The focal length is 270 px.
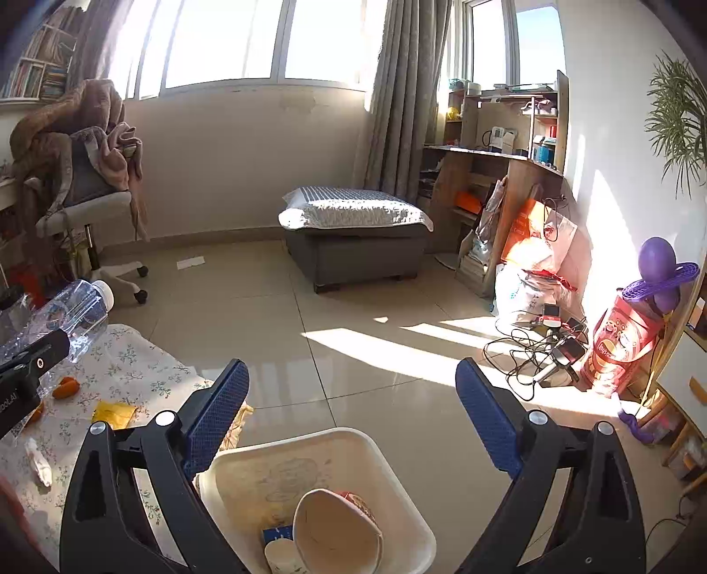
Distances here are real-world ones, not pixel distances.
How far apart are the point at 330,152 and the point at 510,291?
135.0 centimetres

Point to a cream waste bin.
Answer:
(353, 465)

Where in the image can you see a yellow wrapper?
(113, 413)

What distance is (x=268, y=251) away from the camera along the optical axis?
1555 millimetres

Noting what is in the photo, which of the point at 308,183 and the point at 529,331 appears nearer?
the point at 529,331

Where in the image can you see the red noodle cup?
(336, 530)

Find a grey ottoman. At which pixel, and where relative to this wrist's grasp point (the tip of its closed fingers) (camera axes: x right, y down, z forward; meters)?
[354,247], offset (0.001, -0.206, 0.989)

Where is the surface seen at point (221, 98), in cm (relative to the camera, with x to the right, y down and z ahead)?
(-81.4, -117.4, 123.1)

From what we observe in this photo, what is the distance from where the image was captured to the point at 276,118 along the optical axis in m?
1.413

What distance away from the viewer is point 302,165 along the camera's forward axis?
63.32 inches

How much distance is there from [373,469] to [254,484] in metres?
0.174

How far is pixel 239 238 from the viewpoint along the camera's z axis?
1.675 metres

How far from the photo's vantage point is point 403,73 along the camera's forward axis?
1248 millimetres

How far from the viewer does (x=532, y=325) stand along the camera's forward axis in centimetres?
99.7

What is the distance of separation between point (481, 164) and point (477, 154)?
404 mm

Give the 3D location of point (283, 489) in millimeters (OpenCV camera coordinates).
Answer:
(-110, 313, 331)

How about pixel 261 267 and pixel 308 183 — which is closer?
pixel 261 267

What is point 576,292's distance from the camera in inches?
37.20

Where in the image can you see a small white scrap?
(38, 459)

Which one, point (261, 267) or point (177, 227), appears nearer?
point (261, 267)

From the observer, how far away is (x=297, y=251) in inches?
52.10

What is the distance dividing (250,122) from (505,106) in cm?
161.3
